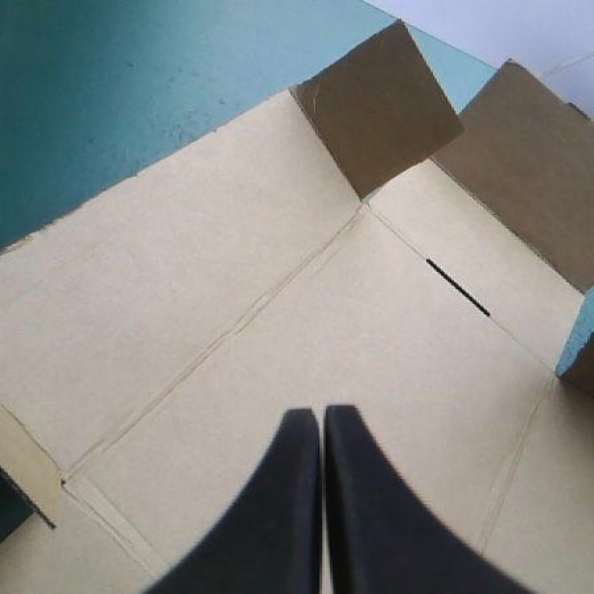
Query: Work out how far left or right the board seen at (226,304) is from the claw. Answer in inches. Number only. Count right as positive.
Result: -1.9
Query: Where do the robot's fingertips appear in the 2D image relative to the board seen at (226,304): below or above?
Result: below
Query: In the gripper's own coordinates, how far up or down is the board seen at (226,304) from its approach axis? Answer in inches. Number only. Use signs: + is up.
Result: -2.7
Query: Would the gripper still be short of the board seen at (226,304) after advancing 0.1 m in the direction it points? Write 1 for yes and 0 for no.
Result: 1
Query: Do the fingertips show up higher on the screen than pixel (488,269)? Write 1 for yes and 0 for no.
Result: 0
